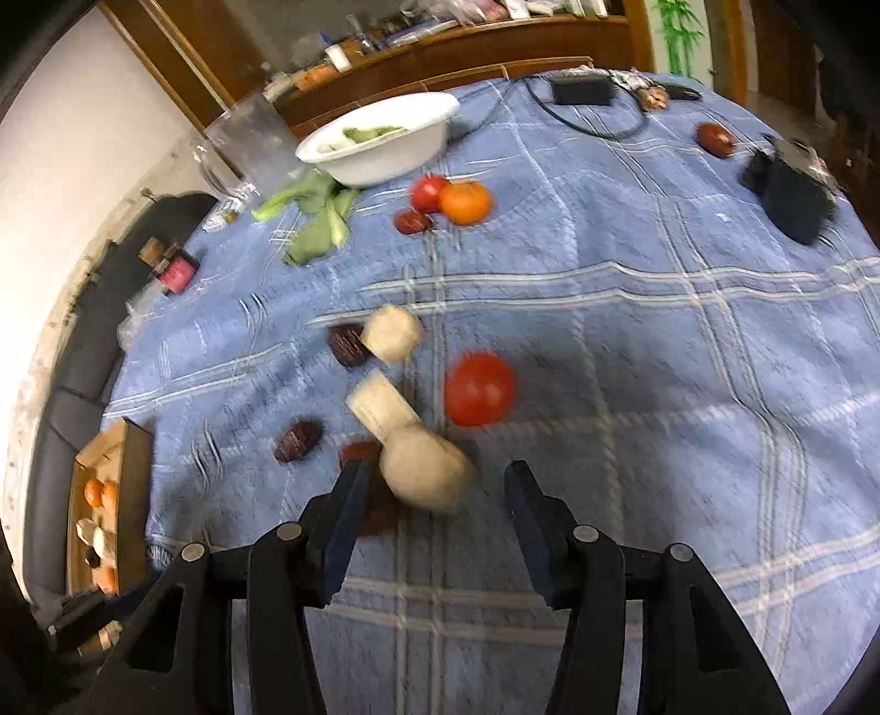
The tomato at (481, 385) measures 27 mm across.
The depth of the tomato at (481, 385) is 126 mm.
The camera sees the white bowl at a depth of 227 mm.
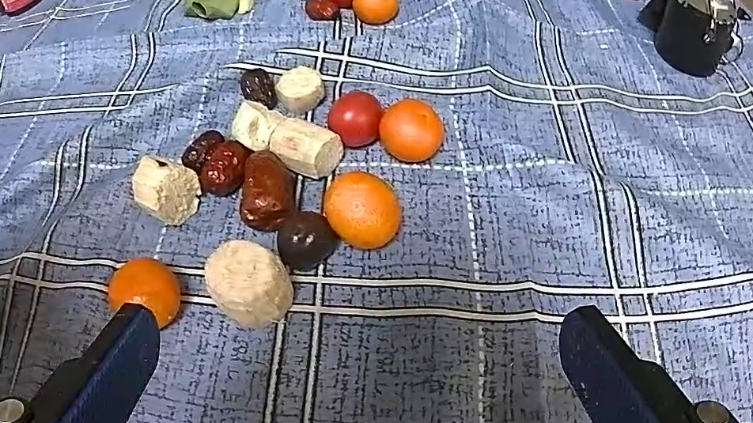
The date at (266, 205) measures 24 mm across.
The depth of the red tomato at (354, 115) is 256 mm.
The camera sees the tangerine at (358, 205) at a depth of 210 mm.
